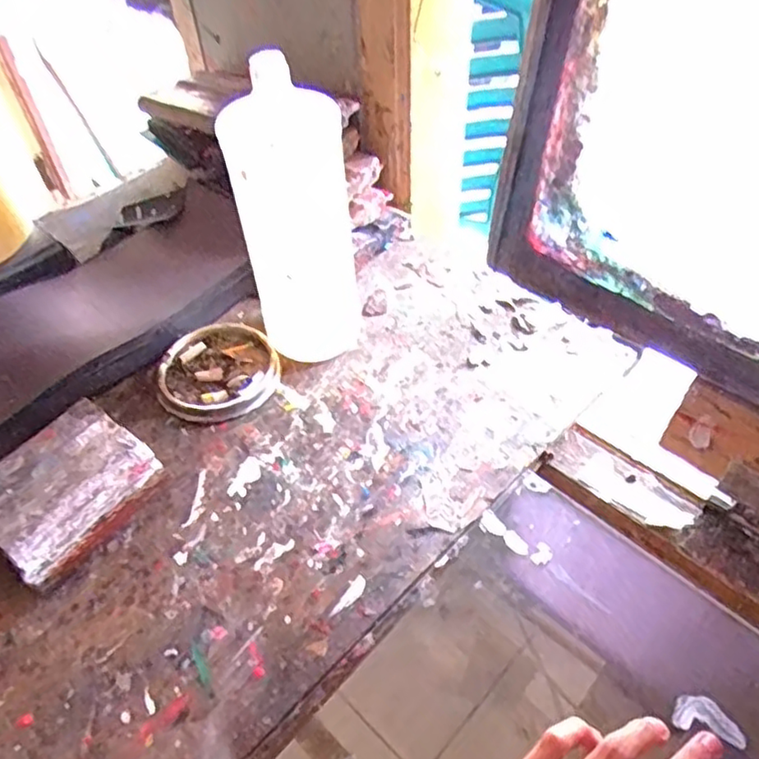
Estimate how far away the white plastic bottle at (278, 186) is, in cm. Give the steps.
Edge pixels: (258, 50), (337, 356)
True size: about 24.5 cm
Size in pixels = sqrt((337 - 258)^2 + (356 - 50)^2) = 316 px
Focal length: about 640 px
Depth = focal length * true size / size in pixels = 640 * 24.5 / 316 = 49.6 cm
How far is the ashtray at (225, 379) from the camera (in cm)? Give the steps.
Edge pixels: (156, 373), (280, 373)
True size: about 10.4 cm
Size in pixels = 280 - 156 = 124 px
Depth = focal length * true size / size in pixels = 640 * 10.4 / 124 = 53.7 cm
